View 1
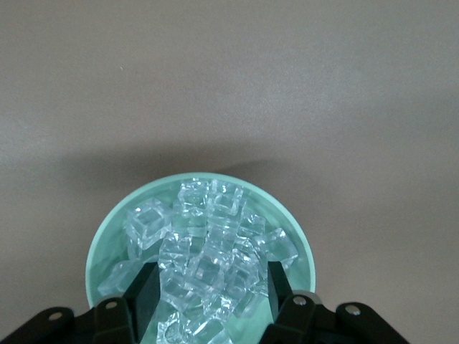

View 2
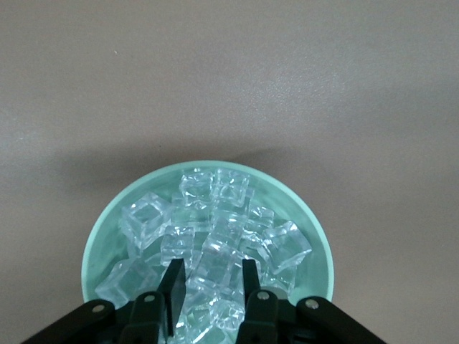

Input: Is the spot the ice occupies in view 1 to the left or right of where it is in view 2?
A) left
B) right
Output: A
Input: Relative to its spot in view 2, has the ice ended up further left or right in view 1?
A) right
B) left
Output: B
